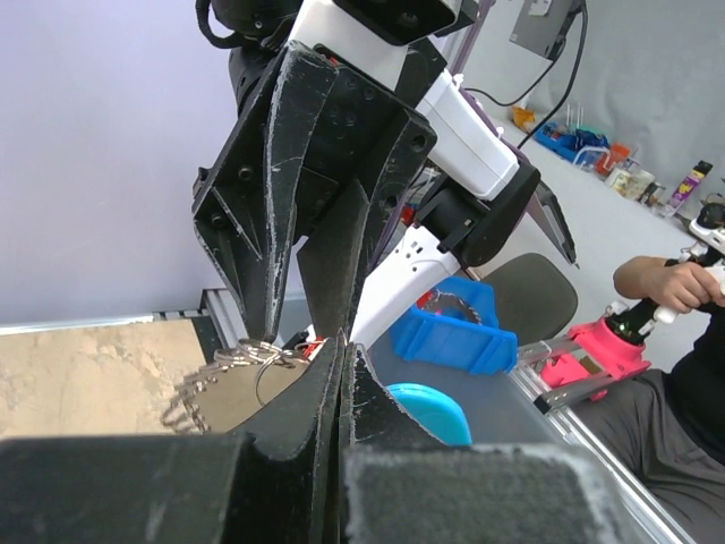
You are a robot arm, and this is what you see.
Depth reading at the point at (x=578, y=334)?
I'd say 103.9 centimetres.
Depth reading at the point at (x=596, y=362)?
I'd say 99.5 centimetres.
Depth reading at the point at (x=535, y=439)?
I'd say 75.8 centimetres.
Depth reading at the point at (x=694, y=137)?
I'd say 208.9 centimetres.
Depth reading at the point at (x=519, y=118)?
I'd say 270.7 centimetres.
